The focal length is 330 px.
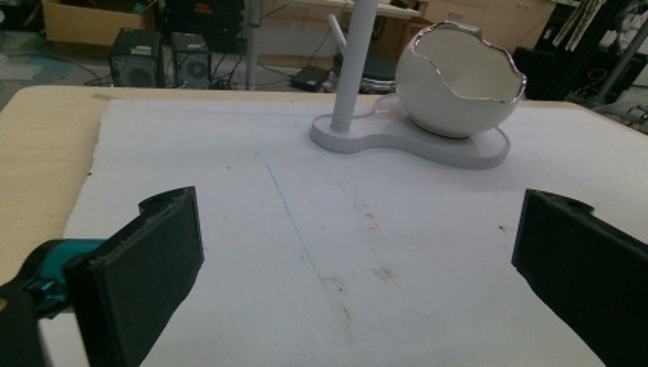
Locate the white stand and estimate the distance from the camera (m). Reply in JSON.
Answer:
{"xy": [359, 138], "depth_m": 0.339}

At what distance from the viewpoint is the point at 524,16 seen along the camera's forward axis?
2790mm

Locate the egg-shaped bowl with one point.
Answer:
[459, 84]

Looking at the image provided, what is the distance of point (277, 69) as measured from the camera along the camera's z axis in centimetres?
238.6

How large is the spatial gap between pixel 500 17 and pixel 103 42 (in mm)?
2959

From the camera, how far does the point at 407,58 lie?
0.355 meters

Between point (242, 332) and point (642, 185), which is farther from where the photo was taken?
point (642, 185)

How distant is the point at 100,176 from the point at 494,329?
286mm

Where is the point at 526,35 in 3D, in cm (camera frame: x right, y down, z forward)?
(178.5, -130.3, 290.3)

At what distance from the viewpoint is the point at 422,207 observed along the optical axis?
28.3cm

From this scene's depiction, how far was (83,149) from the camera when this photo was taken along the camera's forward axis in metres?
0.298

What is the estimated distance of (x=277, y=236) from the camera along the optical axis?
226mm

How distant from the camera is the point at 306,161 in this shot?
31.0cm

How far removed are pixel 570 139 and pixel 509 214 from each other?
29.3 centimetres

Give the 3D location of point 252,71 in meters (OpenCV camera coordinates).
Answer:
(-0.388, -0.612, 1.803)

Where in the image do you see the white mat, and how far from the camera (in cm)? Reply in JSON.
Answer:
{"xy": [230, 230], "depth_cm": 22.3}

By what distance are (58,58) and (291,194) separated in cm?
249.5

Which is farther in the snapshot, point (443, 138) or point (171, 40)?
point (171, 40)

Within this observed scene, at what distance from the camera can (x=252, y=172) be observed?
28.1cm

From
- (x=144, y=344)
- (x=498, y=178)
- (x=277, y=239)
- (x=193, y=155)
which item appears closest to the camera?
(x=144, y=344)
